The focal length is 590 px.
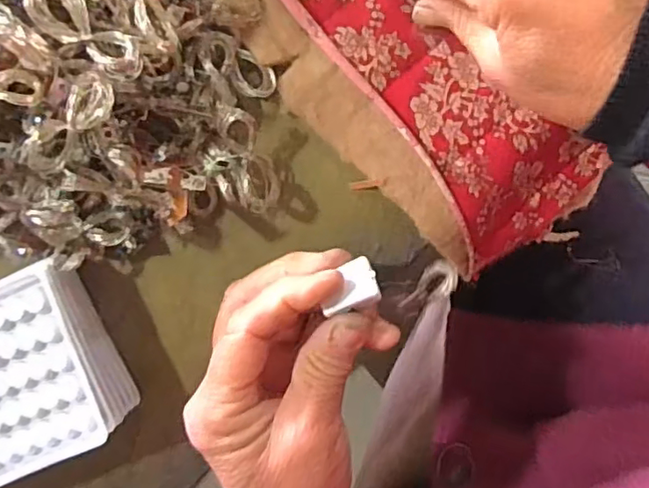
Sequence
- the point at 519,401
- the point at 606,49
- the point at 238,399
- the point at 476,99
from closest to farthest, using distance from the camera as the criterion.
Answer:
1. the point at 606,49
2. the point at 238,399
3. the point at 476,99
4. the point at 519,401

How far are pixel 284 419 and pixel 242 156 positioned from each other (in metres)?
0.13

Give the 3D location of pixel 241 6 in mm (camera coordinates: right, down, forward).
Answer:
(-42, -122, 301)

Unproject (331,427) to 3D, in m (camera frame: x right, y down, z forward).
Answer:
(0.004, 0.079, 0.266)

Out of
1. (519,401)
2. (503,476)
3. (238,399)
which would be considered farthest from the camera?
(519,401)

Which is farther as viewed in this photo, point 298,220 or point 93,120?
point 298,220

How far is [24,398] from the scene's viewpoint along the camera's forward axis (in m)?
0.33

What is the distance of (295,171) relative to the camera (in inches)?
12.65

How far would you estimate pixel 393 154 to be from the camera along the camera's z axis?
30.1 cm

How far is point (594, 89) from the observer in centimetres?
21.7

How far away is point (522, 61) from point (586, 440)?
260 mm

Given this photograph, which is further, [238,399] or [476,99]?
[476,99]

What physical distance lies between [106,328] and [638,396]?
0.34 meters

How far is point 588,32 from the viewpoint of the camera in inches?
8.29

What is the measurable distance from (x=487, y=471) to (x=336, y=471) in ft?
0.58

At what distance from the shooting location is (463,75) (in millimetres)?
292

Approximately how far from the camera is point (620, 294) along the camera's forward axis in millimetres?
397

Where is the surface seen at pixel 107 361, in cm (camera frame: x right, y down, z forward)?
(-11.4, 6.2, 33.6)

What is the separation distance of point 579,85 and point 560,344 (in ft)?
0.81

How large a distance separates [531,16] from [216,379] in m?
0.20

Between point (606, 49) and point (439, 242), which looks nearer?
point (606, 49)

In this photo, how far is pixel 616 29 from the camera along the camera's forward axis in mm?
209

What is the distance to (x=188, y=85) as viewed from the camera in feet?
1.03
